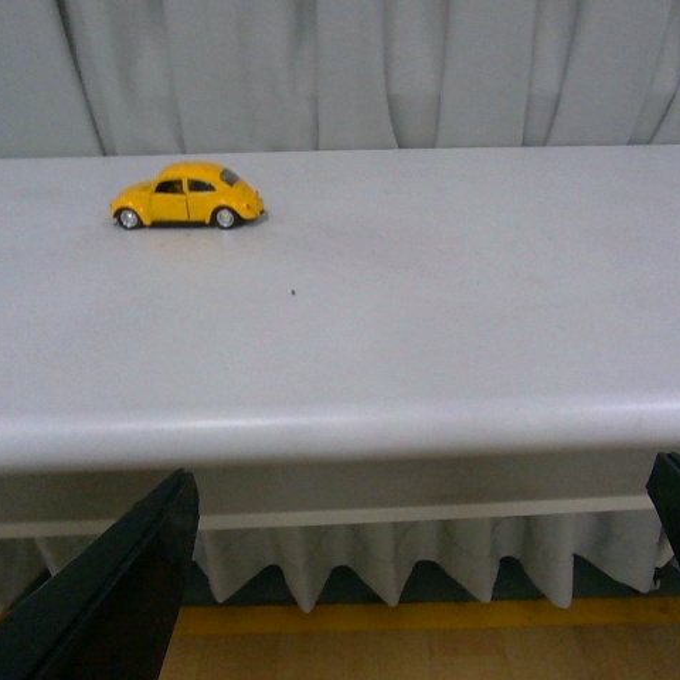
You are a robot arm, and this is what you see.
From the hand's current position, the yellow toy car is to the left.
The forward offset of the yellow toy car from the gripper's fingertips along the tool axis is 38.1 centimeters.
